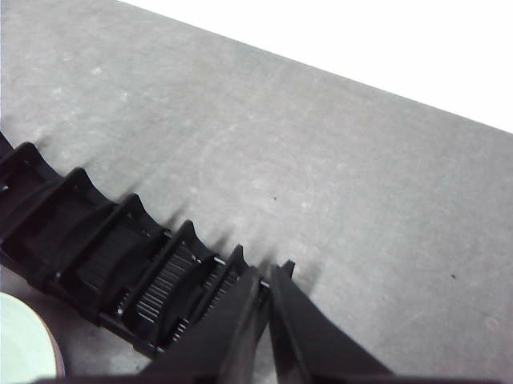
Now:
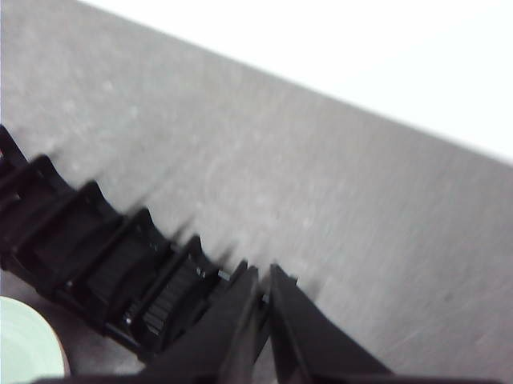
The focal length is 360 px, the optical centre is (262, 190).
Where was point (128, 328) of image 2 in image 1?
[122, 318]
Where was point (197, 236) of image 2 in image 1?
[190, 223]
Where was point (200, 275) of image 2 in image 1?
[196, 261]
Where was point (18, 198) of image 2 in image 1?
[5, 187]
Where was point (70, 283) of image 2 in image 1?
[59, 274]
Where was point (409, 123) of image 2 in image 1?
[410, 98]
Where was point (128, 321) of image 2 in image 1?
[121, 311]
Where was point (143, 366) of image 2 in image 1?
[139, 357]
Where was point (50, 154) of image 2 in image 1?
[37, 142]
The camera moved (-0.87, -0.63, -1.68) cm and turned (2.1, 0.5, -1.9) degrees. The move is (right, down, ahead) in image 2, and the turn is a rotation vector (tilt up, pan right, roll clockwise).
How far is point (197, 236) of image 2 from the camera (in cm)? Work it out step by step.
In image 1: (190, 223)
Lens distortion: small
Without the rotation = (190, 223) rotated by (-2.1, -0.5, 1.9) degrees = (185, 234)
Shift in x = 185 - 197 = -12 px
Pixels from centre = 185 - 262 = -77 px
Depth = (focal length * move right - pixels from centre * move ahead) / shift = (360 * (-0.87) - (-77) * (-1.68)) / (-12) = (-313.2 - 129.36) / (-12) = -442.56 / (-12) = 36.9 cm
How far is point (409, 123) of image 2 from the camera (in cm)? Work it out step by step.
In image 1: (410, 98)
Lens distortion: small
Without the rotation = (410, 98) rotated by (-2.1, -0.5, 1.9) degrees = (408, 117)
Shift in y = 117 - 123 = -6 px, too small to triangulate
Depth: about 63.4 cm
